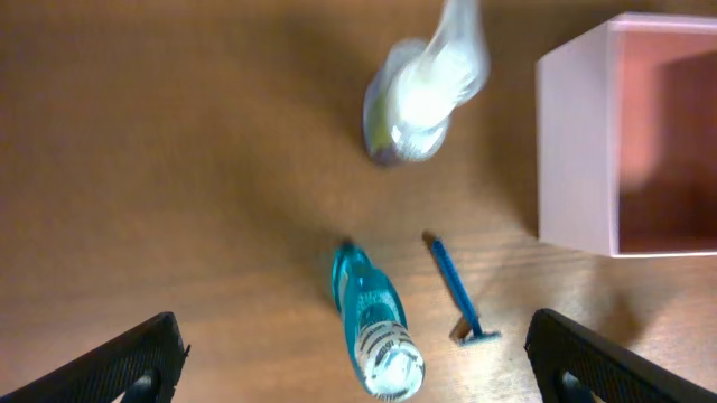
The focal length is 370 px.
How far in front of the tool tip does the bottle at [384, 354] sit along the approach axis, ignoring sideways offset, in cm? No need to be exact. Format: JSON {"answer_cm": 6}
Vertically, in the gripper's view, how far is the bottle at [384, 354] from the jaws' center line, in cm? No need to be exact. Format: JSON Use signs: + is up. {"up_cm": -7}
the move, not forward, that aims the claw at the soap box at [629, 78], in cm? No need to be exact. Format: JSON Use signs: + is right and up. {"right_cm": 29, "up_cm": 2}
